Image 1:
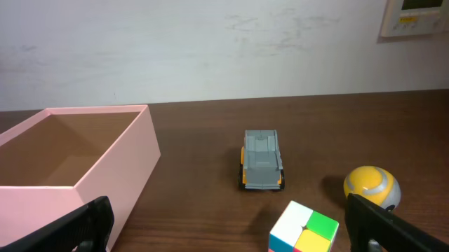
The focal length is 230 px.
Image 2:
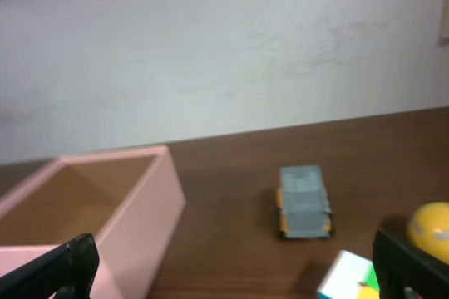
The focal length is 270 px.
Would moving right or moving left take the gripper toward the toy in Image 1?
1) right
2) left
1)
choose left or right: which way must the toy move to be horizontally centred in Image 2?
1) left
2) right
1)
